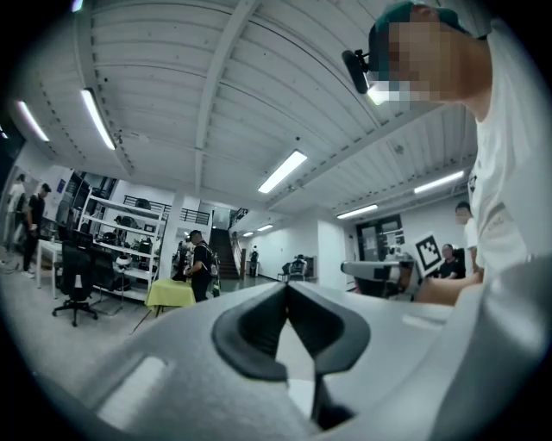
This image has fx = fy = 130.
[request] distance from camera to pixel <241, 189> (m)? Round it.
[reply] 3.4m
[request] Guess how far pixel <220, 171> is from the lens. [m] Round it.
[reply] 2.6m
[request] Q: distance between pixel <355, 212> and pixel <220, 171> (m)? Round it.
[reply] 3.6m
[request] Nearer to camera: pixel <302, 218>, or pixel <355, 212>?
[reply] pixel <355, 212>
[request] is pixel <226, 181> more distant from the lens than pixel <396, 241>
Reply YES or NO.
[reply] NO
[request] What is the depth value of pixel <380, 208> (m)? Round it.
[reply] 3.9m
